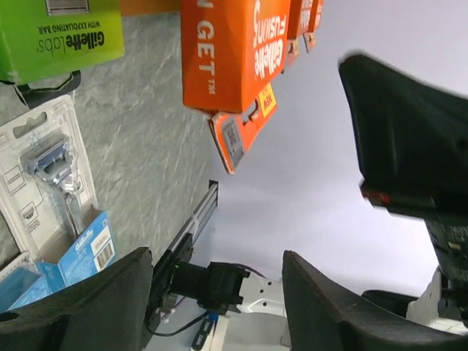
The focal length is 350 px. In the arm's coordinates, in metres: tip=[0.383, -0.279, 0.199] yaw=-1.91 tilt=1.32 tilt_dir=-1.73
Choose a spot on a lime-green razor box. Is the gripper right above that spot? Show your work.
Lime-green razor box: pixel (19, 42)
Going straight down, the gripper lands: left of the image
Offset right in the image: about 0.040 m
Offset up in the image: about 0.069 m
Image right, in the arm's axes = (cos(yaw), sin(yaw)) = (cos(-1.91), sin(-1.91)) = (-0.333, -0.943)
Image up, in the arm's axes = (-sin(yaw), cos(yaw)) = (0.943, -0.333)
Move = offset right * image right + offset up * image up = 0.040 * (-0.333, -0.943) + 0.069 * (0.943, -0.333) = (0.052, -0.061) m
Target = tip + move = (0.383, -0.279) + (0.052, -0.061) = (0.435, -0.340) m
Distance to move = sqrt(0.052^2 + (-0.061)^2) = 0.080 m
Lined up (within 0.02 m)? 0.080 >= 0.02, so no
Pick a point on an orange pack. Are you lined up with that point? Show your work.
Orange pack: pixel (234, 39)
Going straight down, the gripper lands: left of the image
Offset right in the image: about 0.021 m
Offset up in the image: about 0.081 m
Image right, in the arm's axes = (cos(yaw), sin(yaw)) = (cos(-1.91), sin(-1.91)) = (-0.333, -0.943)
Image up, in the arm's axes = (-sin(yaw), cos(yaw)) = (0.943, -0.333)
Move = offset right * image right + offset up * image up = 0.021 * (-0.333, -0.943) + 0.081 * (0.943, -0.333) = (0.069, -0.047) m
Target = tip + move = (0.383, -0.279) + (0.069, -0.047) = (0.452, -0.326) m
Distance to move = sqrt(0.069^2 + (-0.047)^2) = 0.083 m
Lined up (within 0.02 m)? 0.083 >= 0.02, so no
